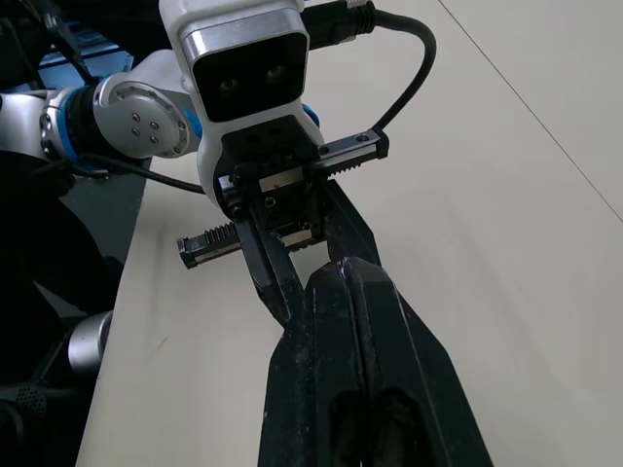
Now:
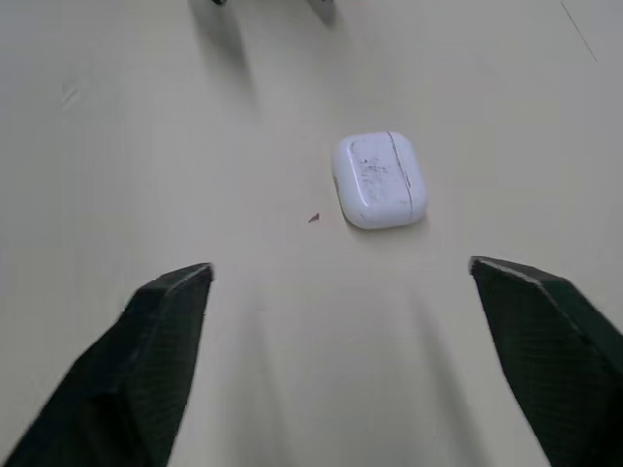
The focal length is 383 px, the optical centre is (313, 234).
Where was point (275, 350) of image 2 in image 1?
out of view
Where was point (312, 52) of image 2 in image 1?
hidden
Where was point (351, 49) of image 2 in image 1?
hidden
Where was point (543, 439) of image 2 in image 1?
on the gripper
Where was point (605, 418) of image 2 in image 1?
on the gripper
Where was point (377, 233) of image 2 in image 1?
out of view
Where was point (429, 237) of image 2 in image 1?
out of view
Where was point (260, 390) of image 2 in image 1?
out of view
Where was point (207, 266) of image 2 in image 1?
on the gripper
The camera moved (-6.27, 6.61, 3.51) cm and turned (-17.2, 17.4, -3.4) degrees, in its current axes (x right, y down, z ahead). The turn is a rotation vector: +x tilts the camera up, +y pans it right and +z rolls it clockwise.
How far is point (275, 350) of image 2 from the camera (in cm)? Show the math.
Match in image 1: out of view, so can't triangulate
Depth by eye ≈ 16.3 cm
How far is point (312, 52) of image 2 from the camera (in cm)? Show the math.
Match in image 1: hidden, so can't triangulate
Depth by eye ≈ 22.8 cm
